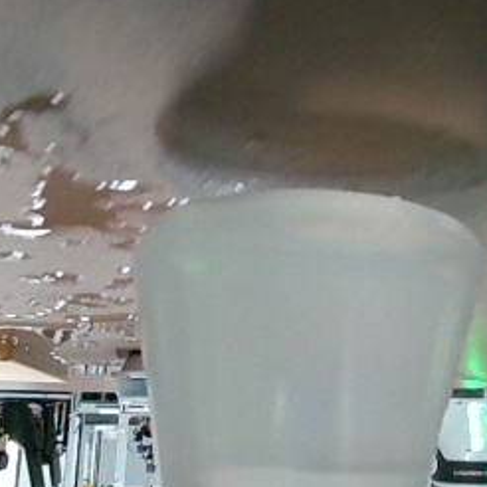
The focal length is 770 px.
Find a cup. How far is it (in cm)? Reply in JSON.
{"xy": [305, 313], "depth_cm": 11.9}
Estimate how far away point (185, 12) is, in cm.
9.6
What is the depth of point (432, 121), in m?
0.129
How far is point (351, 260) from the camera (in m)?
0.121
